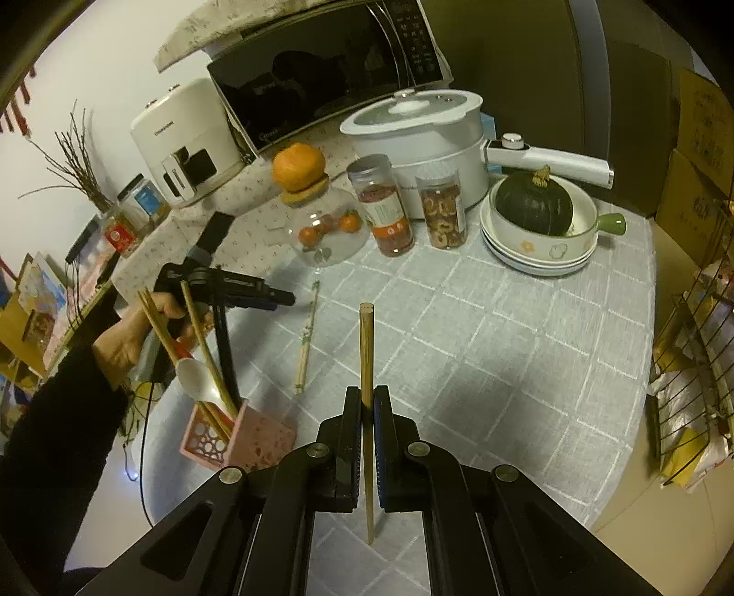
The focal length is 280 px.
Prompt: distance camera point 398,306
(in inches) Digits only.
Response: 14.2

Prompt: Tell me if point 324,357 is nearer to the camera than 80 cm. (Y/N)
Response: Y

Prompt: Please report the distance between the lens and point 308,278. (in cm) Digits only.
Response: 45.3

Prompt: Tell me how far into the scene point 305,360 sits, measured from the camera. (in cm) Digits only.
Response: 36.1

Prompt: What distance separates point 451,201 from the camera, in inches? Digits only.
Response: 13.0

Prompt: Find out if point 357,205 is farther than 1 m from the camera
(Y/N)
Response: N

